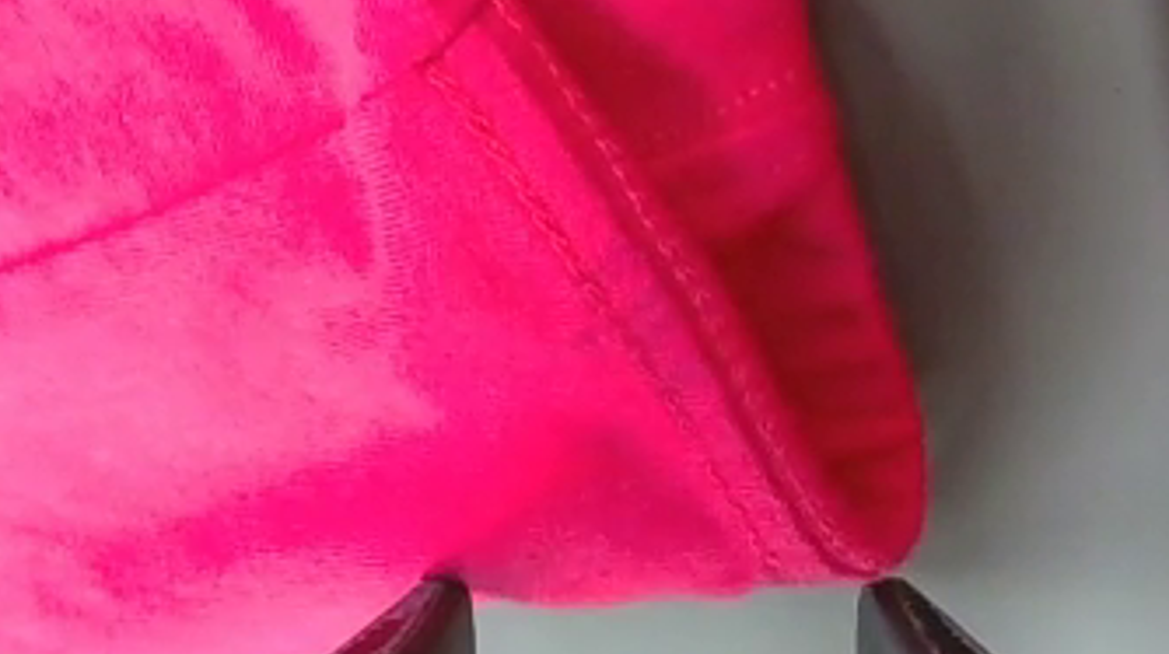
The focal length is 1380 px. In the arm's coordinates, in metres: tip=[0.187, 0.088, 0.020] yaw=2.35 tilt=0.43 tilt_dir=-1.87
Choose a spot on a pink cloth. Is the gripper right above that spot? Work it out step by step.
Pink cloth: pixel (211, 169)
Where the gripper would land: (664, 597)
Offset right in the picture ≈ -0.044 m
Offset up in the picture ≈ 0.046 m
Picture right, in the arm's axes = (cos(yaw), sin(yaw)) = (cos(2.35), sin(2.35)) = (-0.703, 0.711)
Picture up, in the arm's axes = (-sin(yaw), cos(yaw)) = (-0.711, -0.703)
Move = offset right × picture right + offset up × picture up = -0.044 × (-0.703, 0.711) + 0.046 × (-0.711, -0.703) = (-0.002, -0.064) m
New position = tip + move = (0.187, 0.088) + (-0.002, -0.064) = (0.185, 0.024) m
Distance to move = √((-0.002)² + (-0.064)²) = 0.064 m
Lined up (within 0.02 m)? 0.064 ≥ 0.02, so no
